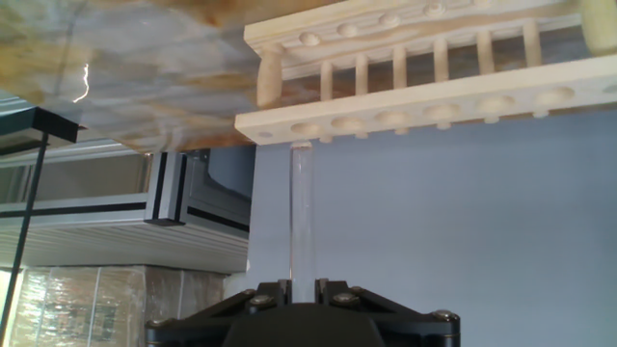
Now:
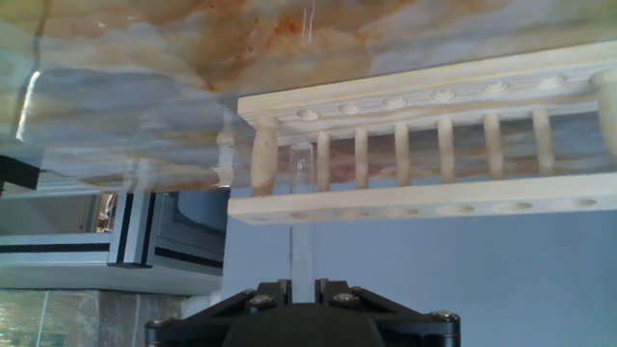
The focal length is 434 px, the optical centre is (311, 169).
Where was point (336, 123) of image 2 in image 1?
[337, 49]
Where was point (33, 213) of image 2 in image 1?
[77, 177]
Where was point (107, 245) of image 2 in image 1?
[144, 203]
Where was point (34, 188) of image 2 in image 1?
[73, 141]
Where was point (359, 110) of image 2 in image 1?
[357, 32]
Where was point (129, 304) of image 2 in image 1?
[174, 279]
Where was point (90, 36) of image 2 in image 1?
out of view
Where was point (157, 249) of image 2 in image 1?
[190, 208]
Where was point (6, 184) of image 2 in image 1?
[49, 137]
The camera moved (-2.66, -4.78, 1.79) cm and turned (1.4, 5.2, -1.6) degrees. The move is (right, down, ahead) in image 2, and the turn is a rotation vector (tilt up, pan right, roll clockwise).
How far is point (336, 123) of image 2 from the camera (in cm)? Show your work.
In image 1: (337, 49)
Lens distortion: small
With the camera's turn undone = (337, 49) rotated by (-1.4, -5.2, 1.6) degrees = (301, 61)
Parallax in y = 61 − 123 = -62 px
Pixels from centre = 61 − 169 = -108 px
Depth = (focal length × move down − pixels from centre × move ahead) ÷ parallax = (434 × (-4.78) − (-108) × 1.79) ÷ (-62) = (-2074.52 − (-193.32)) ÷ (-62) = -1881.2 ÷ (-62) = 30.3 cm
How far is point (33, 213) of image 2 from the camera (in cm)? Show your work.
In image 1: (77, 177)
Lens distortion: small
With the camera's turn undone = (77, 177) rotated by (-1.4, -5.2, 1.6) degrees = (23, 181)
Parallax in y = 181 − 213 = -32 px
Pixels from centre = 181 − 169 = 12 px
Depth = (focal length × move down − pixels from centre × move ahead) ÷ parallax = (434 × (-4.78) − 12 × 1.79) ÷ (-32) = (-2074.52 − 21.48) ÷ (-32) = -2096 ÷ (-32) = 65.5 cm
